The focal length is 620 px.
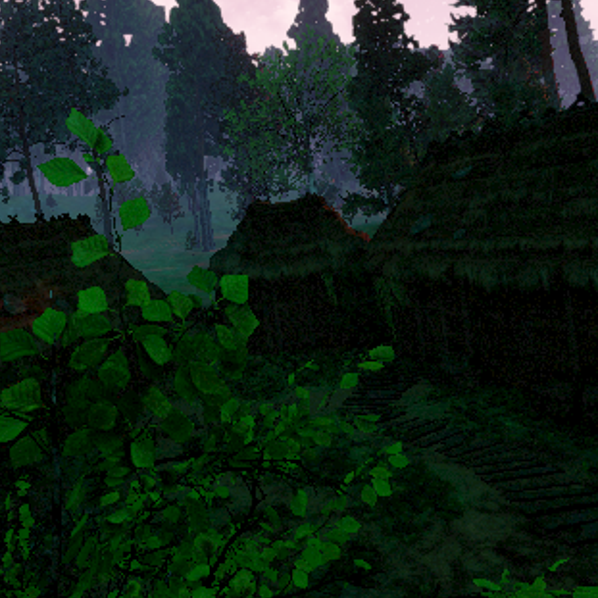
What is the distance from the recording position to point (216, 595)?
9.33 feet

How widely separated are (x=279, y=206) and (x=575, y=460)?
1685 centimetres

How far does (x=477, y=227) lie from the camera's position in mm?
20106

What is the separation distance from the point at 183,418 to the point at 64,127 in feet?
255

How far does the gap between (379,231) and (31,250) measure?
14.4 m

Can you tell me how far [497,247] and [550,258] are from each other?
2.03 m

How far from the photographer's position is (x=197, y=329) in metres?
32.7

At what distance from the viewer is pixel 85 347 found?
183 cm

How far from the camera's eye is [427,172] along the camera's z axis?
25.1 m

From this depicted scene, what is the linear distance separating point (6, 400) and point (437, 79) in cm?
7413

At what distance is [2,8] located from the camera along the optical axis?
6569cm

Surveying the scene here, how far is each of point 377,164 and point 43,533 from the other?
44.7 m

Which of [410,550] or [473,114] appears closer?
[410,550]

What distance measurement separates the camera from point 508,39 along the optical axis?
44.5m

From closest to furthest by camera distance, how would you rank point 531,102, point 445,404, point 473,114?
point 445,404
point 531,102
point 473,114

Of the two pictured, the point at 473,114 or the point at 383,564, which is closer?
the point at 383,564

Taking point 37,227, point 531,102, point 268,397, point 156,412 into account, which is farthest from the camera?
point 531,102

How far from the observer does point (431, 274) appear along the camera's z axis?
20.9 metres

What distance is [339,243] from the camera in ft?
84.5

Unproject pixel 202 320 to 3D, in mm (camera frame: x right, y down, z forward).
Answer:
(-5423, 1055, 33674)

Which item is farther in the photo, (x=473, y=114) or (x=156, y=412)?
(x=473, y=114)

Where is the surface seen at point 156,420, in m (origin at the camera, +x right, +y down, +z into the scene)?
(-4.90, 4.01, 20.85)

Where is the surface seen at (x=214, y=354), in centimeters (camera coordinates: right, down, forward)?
(-26, 16, 180)
